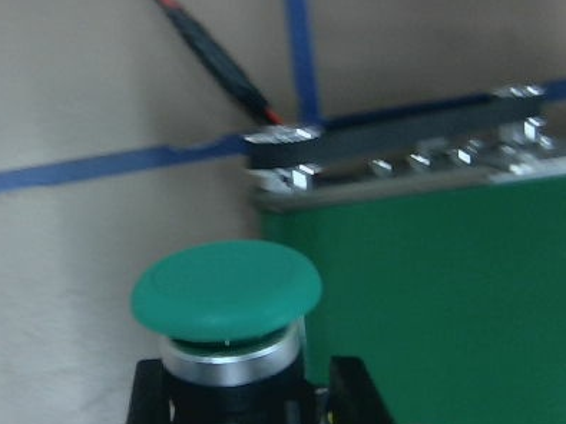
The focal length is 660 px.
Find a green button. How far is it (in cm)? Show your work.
Location: (228, 290)
Edge pixels: (133, 296), (320, 286)
Span in the image = √((320 - 133)² + (296 - 286)²) = 187 px
Real span ≈ 3.9 cm
Depth = focal length × real span / span in the image = 660 × 3.9 / 187 = 13.8 cm
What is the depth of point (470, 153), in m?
0.243
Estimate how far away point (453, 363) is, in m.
0.239
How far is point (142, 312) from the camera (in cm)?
13.7
